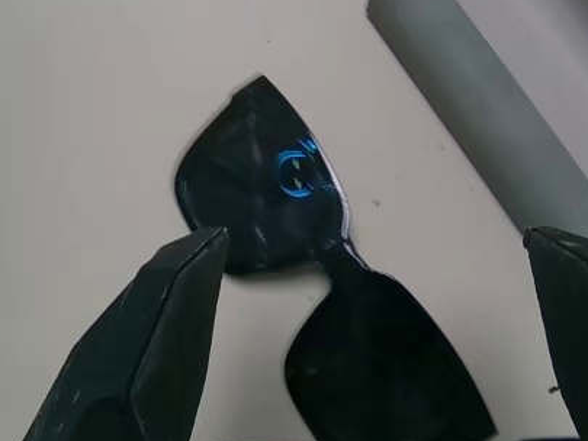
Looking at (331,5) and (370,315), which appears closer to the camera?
(370,315)

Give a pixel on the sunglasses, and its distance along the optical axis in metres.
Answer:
(340, 289), 0.196 metres

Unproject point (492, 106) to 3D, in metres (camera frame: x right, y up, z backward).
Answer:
(0.073, 0.042, -0.204)

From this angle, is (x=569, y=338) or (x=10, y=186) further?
(x=10, y=186)

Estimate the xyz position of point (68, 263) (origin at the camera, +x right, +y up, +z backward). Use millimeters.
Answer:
(-73, -14, -190)

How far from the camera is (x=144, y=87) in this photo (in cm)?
20.9

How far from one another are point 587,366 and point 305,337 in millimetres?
109

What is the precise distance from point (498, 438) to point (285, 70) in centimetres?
15.6

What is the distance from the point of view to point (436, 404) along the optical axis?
0.622 ft

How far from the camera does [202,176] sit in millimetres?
202

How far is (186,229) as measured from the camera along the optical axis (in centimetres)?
19.9

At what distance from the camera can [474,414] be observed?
0.625 feet

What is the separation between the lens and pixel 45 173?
0.640ft

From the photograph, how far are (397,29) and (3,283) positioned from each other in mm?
168

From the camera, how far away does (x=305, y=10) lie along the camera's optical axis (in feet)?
0.749

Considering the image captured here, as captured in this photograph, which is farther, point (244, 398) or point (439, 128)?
point (439, 128)

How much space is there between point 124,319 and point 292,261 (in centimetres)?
11.2

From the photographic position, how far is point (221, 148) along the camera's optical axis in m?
0.203
